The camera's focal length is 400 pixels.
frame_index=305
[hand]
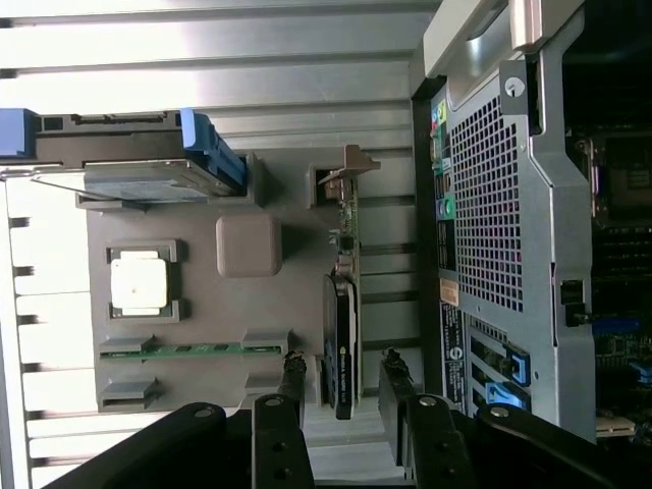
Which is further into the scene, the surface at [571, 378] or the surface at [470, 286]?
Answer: surface at [470, 286]
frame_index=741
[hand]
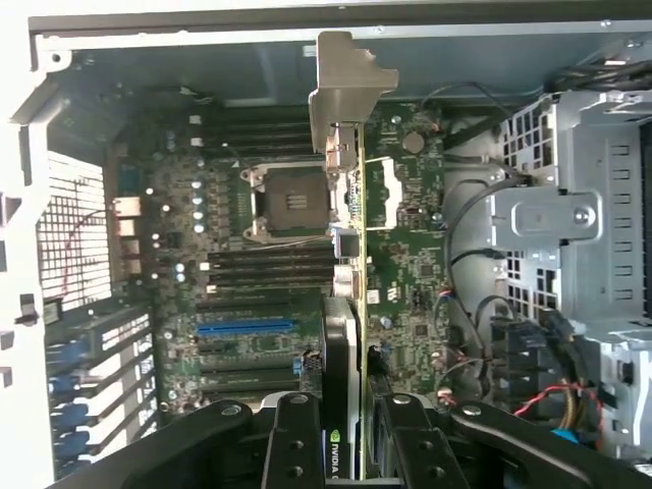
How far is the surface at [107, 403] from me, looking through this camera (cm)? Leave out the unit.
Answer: 29.3
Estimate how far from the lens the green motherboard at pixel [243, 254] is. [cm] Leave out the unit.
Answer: 38.1
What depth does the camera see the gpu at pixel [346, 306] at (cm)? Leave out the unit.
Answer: 15.1
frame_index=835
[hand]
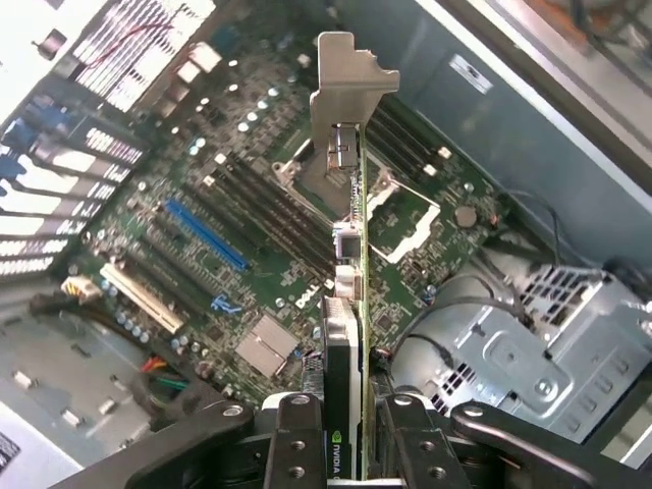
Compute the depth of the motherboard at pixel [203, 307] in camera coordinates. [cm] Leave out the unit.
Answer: 37.0
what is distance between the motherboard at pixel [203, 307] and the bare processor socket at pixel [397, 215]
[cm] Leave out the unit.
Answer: 19.9
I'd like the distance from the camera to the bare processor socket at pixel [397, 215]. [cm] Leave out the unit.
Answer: 37.3
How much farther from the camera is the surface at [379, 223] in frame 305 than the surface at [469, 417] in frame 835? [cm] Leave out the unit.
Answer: 23.6
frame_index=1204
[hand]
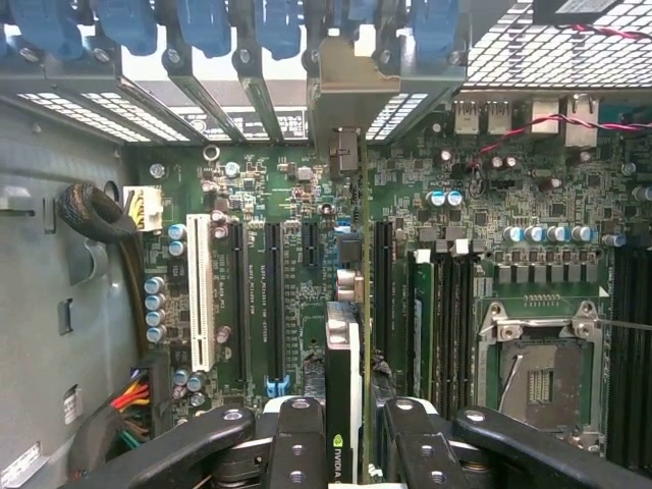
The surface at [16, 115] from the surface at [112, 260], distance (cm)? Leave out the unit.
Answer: 8.5
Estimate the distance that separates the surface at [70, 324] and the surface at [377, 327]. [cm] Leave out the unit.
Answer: 15.3
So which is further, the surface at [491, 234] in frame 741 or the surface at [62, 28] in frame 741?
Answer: surface at [491, 234] in frame 741
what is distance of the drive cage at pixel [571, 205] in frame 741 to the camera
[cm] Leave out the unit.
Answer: 31.2
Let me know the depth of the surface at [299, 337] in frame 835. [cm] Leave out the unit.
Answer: 37.3
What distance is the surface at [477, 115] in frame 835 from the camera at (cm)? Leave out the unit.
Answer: 29.7
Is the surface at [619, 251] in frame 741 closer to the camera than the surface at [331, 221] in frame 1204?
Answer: nope
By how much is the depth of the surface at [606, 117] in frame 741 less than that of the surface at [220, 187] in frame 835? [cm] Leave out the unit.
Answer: 6.8
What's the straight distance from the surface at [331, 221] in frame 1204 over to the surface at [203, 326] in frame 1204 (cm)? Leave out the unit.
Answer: 9.2
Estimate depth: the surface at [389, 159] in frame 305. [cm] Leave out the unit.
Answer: 33.1
